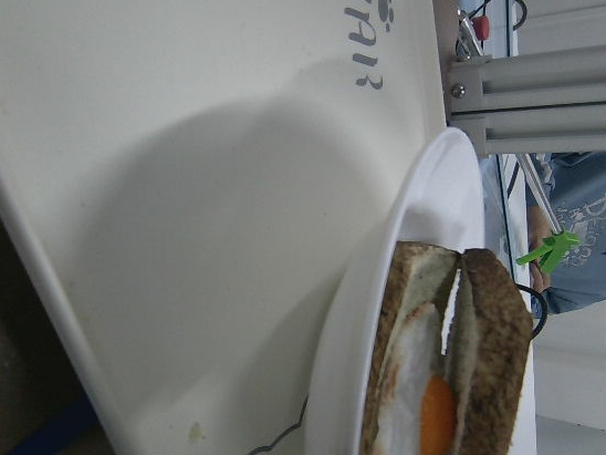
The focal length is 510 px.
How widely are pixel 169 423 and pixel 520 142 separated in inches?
11.44

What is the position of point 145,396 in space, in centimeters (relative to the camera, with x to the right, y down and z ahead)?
(-4.8, 5.2, 15.6)

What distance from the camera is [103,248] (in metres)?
0.141

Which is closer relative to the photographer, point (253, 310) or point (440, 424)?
point (440, 424)

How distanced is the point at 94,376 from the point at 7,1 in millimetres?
92

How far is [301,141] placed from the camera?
0.220 meters

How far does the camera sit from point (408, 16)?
0.306 metres

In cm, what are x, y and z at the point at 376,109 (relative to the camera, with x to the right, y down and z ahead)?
(4.0, -6.4, 28.0)

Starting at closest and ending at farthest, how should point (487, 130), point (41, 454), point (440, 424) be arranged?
point (41, 454), point (440, 424), point (487, 130)

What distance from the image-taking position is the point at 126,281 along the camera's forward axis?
148mm

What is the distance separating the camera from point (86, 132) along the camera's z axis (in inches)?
5.29

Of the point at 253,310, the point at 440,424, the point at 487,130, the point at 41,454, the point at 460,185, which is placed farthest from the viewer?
the point at 487,130

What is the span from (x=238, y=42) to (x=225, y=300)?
0.092 meters

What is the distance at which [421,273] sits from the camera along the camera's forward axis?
0.556 ft

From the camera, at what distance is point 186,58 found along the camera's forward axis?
162mm

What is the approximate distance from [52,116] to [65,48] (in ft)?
0.058

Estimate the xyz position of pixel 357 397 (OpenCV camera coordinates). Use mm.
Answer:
(15, 47, 140)

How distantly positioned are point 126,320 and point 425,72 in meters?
0.253

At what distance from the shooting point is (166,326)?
16.1 cm

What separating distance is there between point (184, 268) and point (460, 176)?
13.3 cm

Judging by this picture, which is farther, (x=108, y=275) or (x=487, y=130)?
(x=487, y=130)

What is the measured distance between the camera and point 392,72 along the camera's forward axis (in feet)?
0.964

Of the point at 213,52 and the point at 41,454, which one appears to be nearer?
the point at 41,454
